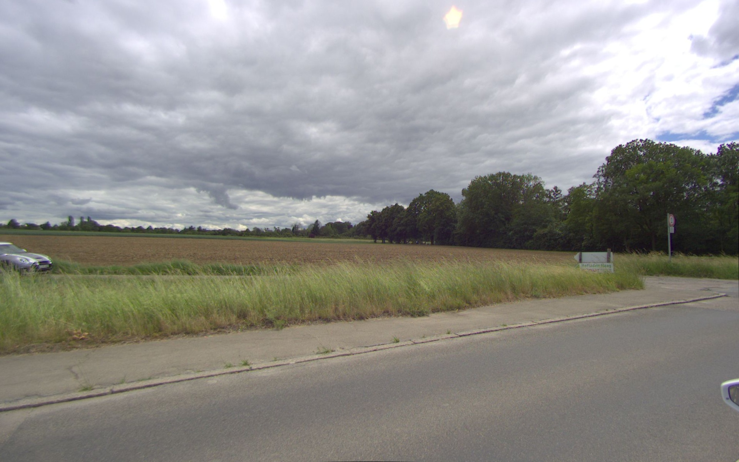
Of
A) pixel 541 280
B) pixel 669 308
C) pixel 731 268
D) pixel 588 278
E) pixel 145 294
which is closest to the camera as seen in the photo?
pixel 145 294

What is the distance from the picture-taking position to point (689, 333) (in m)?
6.26

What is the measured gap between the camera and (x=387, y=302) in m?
7.73

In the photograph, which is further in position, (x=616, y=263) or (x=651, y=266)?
(x=651, y=266)

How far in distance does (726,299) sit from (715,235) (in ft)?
284

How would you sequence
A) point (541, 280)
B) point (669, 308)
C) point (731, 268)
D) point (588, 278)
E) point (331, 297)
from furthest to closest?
point (731, 268)
point (588, 278)
point (541, 280)
point (669, 308)
point (331, 297)

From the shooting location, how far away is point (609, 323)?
6951 mm

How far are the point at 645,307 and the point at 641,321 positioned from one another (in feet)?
5.74

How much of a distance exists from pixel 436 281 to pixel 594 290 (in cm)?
544

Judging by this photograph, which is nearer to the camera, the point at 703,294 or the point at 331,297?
the point at 331,297

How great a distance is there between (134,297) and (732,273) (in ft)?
81.6

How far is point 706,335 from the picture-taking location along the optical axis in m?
6.09

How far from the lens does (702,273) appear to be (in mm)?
18516

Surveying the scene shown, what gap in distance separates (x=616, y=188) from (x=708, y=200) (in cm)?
1491

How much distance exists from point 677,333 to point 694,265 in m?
16.6

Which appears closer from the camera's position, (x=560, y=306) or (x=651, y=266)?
(x=560, y=306)

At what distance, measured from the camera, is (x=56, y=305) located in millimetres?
5539

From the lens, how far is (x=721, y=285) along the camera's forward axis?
45.5 ft

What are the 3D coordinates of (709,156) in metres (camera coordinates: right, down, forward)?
(67.41, -14.78, 75.88)

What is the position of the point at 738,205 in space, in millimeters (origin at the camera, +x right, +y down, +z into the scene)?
(64407, -4750, 66714)

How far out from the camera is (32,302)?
5617mm

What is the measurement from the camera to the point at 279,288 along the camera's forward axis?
7.27 m

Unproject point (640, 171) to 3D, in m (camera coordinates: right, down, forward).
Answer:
(56.20, -12.52, 79.43)
